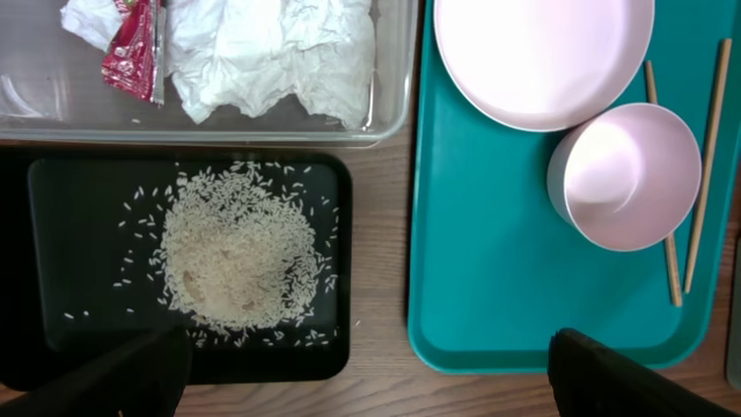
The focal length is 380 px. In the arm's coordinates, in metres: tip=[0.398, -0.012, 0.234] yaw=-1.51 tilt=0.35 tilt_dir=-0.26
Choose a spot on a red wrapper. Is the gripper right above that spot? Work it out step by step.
Red wrapper: pixel (132, 63)
Where the gripper would land: (340, 213)
Error right in the picture ≈ -0.141 m
Error up in the picture ≈ 0.111 m
Picture right, in the arm's axes = (cos(yaw), sin(yaw)) = (cos(-1.51), sin(-1.51)) = (0.061, -0.998)
Picture up, in the arm's axes = (-sin(yaw), cos(yaw)) = (0.998, 0.061)
Move = error right * picture right + error up * picture up = -0.141 * (0.061, -0.998) + 0.111 * (0.998, 0.061) = (0.102, 0.147) m
Target = tip + move = (0.398, -0.012) + (0.102, 0.147) = (0.500, 0.135) m
Distance to move = sqrt(0.102^2 + 0.147^2) = 0.179 m
Lined up (within 0.02 m)? 0.179 >= 0.02, so no
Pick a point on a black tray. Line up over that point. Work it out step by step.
Black tray: pixel (83, 181)
Where the gripper would land: (340, 213)
Error right in the picture ≈ -0.209 m
Error up in the picture ≈ 0.029 m
Picture right, in the arm's axes = (cos(yaw), sin(yaw)) = (cos(-1.51), sin(-1.51)) = (0.061, -0.998)
Picture up, in the arm's axes = (-sin(yaw), cos(yaw)) = (0.998, 0.061)
Move = error right * picture right + error up * picture up = -0.209 * (0.061, -0.998) + 0.029 * (0.998, 0.061) = (0.016, 0.210) m
Target = tip + move = (0.398, -0.012) + (0.016, 0.210) = (0.414, 0.198) m
Distance to move = sqrt(0.016^2 + 0.210^2) = 0.211 m
Lined up before the move (within 0.02 m)? 0.211 >= 0.02, so no
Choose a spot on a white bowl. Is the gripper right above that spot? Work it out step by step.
White bowl: pixel (626, 163)
Where the gripper would land: (340, 213)
Error right in the picture ≈ 0.262 m
Error up in the picture ≈ 0.046 m
Picture right, in the arm's axes = (cos(yaw), sin(yaw)) = (cos(-1.51), sin(-1.51)) = (0.061, -0.998)
Picture up, in the arm's axes = (-sin(yaw), cos(yaw)) = (0.998, 0.061)
Move = error right * picture right + error up * picture up = 0.262 * (0.061, -0.998) + 0.046 * (0.998, 0.061) = (0.062, -0.259) m
Target = tip + move = (0.398, -0.012) + (0.062, -0.259) = (0.460, -0.271) m
Distance to move = sqrt(0.062^2 + (-0.259)^2) = 0.266 m
Lined up (within 0.02 m)? 0.266 >= 0.02, so no
